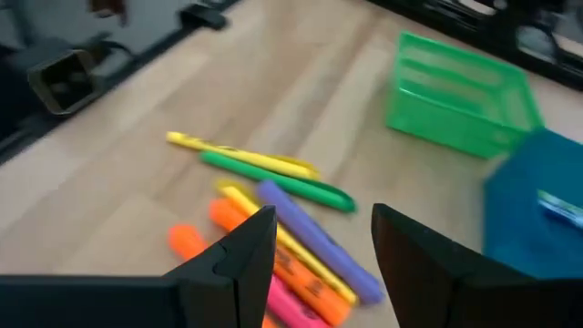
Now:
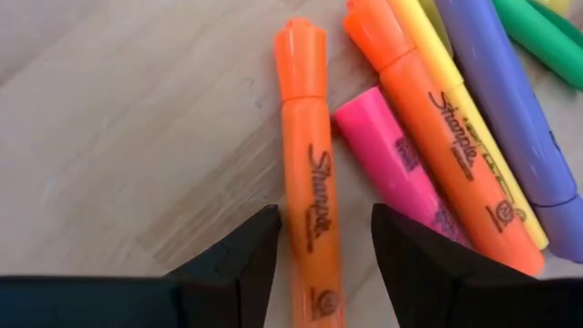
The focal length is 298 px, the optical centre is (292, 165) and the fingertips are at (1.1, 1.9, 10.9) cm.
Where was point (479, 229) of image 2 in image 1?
[309, 300]
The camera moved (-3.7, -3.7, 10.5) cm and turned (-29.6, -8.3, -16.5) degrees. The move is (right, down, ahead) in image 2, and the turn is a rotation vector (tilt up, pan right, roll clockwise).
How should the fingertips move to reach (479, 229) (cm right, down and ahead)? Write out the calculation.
Same point in image 1: (309, 300)
Lens distortion: small
With the camera's turn undone = (309, 300) rotated by (29.6, 8.3, 16.5) degrees = (335, 145)
Shift in x = 335 - 479 = -144 px
Pixels from centre = 335 - 292 = 43 px
Depth = (focal length * move right - pixels from centre * move ahead) / shift = (298 * (-3.7) - 43 * 10.5) / (-144) = (-1102.6 - 451.5) / (-144) = -1554.1 / (-144) = 10.8 cm
Right of the camera = (x - centre x) * depth / focal length = (479 - 292) * 10.8 / 298 = 6.8 cm
Down from the camera = (y - centre y) * depth / focal length = (229 - 165) * 10.8 / 298 = 2.3 cm
Offset = (right, down, depth) - fingertips = (6.8, 2.3, 10.8) - (1.1, 1.9, 10.9) = (5.7, 0.4, -0.1) cm
Is that point where the fingertips would close? no
